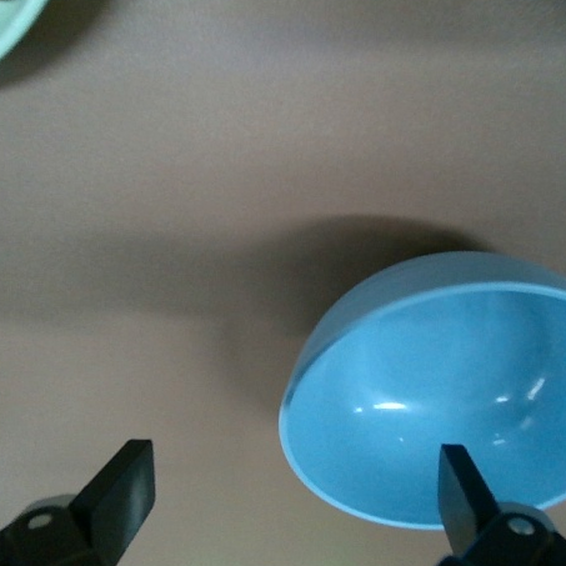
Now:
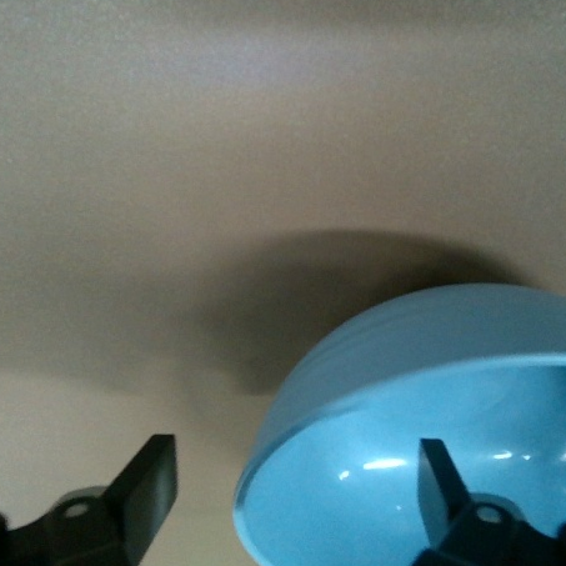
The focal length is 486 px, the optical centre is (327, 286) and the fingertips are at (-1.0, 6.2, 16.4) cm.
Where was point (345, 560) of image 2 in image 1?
[360, 476]
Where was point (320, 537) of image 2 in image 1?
[341, 455]
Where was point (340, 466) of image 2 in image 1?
[355, 403]
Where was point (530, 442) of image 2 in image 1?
[505, 386]
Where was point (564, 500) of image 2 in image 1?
[531, 430]
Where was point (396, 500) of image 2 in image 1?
[399, 435]
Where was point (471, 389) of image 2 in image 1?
[458, 343]
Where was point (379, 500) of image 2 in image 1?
[385, 432]
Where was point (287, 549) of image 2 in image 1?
[316, 458]
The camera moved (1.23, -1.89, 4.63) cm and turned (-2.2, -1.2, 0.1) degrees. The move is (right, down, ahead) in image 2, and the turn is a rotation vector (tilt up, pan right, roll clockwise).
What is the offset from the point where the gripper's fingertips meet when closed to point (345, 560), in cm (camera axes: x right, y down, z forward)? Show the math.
Same point in image 1: (360, 476)
Lens distortion: small
With the camera's turn undone = (360, 476) rotated by (2.2, 1.2, -0.1) degrees = (370, 455)
Parallax in y = 455 − 560 = -105 px
Pixels from centre = 455 − 286 = 169 px
Depth = (focal length × move down − pixels from centre × move ahead) / parallax = (486 × (-1.89) − 169 × 4.63) / (-105) = (-918.54 − 782.47) / (-105) = -1701.01 / (-105) = 16.2 cm
Right of the camera = (x − centre x) × depth / focal length = (345 − 327) × 16.2 / 486 = 0.6 cm
Down from the camera = (y − centre y) × depth / focal length = (560 − 286) × 16.2 / 486 = 9.1 cm
Offset = (right, down, depth) − fingertips = (0.6, 9.1, 16.2) − (-1.0, 6.2, 16.4) = (1.6, 2.9, -0.2) cm
Would closing now pinch that exact spot? no
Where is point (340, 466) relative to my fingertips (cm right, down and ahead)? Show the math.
Same point in image 1: (355, 403)
Lens distortion: small
With the camera's turn undone = (355, 403) rotated by (2.2, 1.2, -0.1) degrees = (365, 384)
Parallax in y = 384 − 466 = -82 px
Pixels from centre = 384 − 286 = 98 px
Depth = (focal length × move down − pixels from centre × move ahead) / parallax = (486 × (-1.89) − 98 × 4.63) / (-82) = (-918.54 − 453.74) / (-82) = -1372.28 / (-82) = 16.7 cm
Right of the camera = (x − centre x) × depth / focal length = (340 − 327) × 16.7 / 486 = 0.4 cm
Down from the camera = (y − centre y) × depth / focal length = (466 − 286) × 16.7 / 486 = 6.2 cm
Offset = (right, down, depth) − fingertips = (0.4, 6.2, 16.7) − (-1.0, 6.2, 16.4) = (1.4, 0.0, 0.3) cm
Would closing now pinch that exact spot? yes
